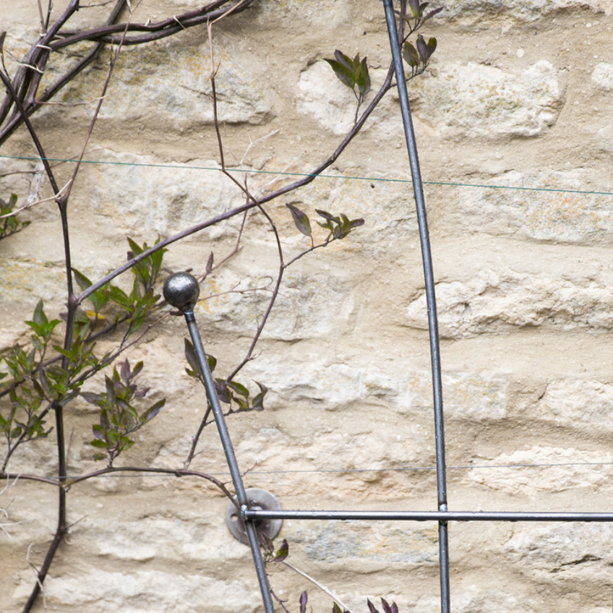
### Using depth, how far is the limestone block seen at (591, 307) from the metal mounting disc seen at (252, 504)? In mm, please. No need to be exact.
353 millimeters

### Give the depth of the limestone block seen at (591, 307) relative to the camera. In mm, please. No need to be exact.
1074 millimeters

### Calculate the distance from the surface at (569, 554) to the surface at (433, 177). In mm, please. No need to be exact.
363 millimeters

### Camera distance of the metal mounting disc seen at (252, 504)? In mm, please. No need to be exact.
1076 millimeters

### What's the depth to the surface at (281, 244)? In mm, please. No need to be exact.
1085 millimeters

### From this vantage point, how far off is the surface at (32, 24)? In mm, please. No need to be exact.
1074 millimeters

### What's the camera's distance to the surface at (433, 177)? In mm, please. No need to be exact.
1082 millimeters

